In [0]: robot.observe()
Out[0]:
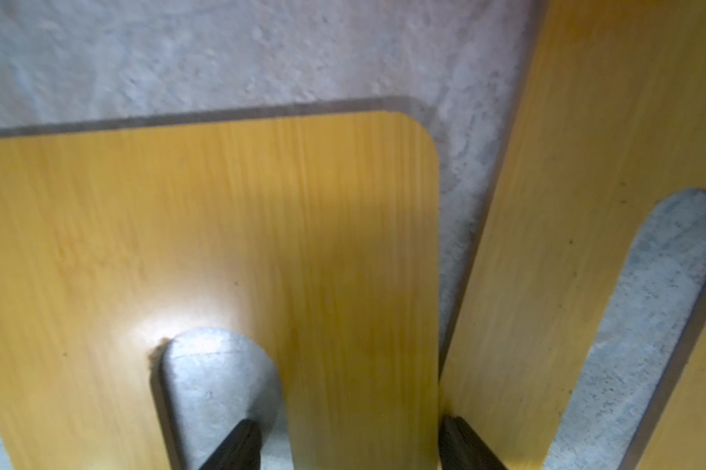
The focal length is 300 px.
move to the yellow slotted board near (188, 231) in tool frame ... Left by 4.1 cm, up by 6.0 cm, forward by 1.0 cm
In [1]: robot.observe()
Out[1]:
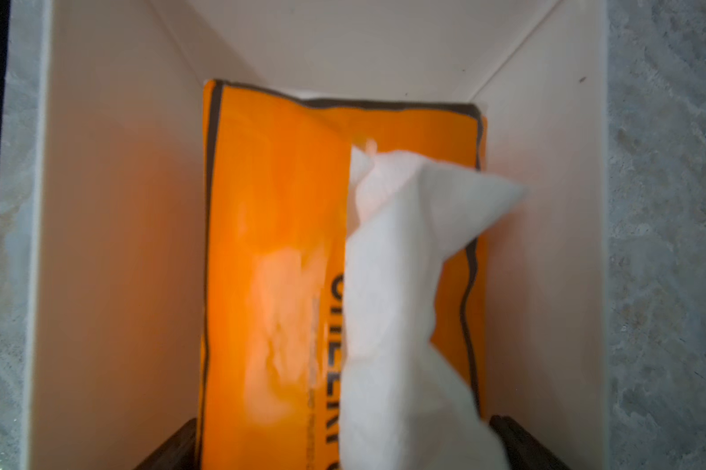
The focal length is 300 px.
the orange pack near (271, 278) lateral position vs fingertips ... Left by 1.9 cm
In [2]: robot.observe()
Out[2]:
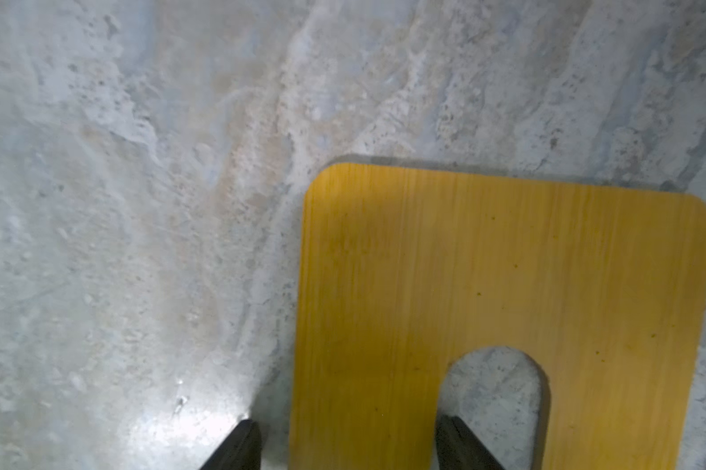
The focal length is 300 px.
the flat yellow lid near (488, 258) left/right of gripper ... Right
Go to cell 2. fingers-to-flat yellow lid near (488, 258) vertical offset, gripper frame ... Up by 4.8 cm
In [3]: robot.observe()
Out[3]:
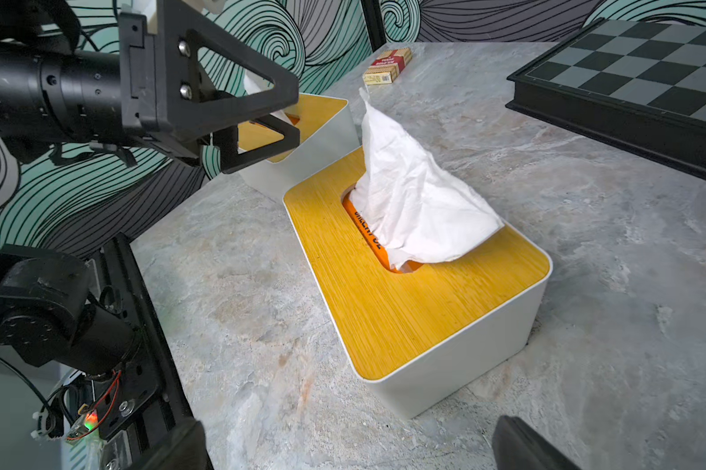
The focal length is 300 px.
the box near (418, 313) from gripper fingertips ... 9.7 cm
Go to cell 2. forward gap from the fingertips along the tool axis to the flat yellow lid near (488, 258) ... 2.1 cm
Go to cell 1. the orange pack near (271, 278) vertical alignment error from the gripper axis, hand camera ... Up by 5.1 cm
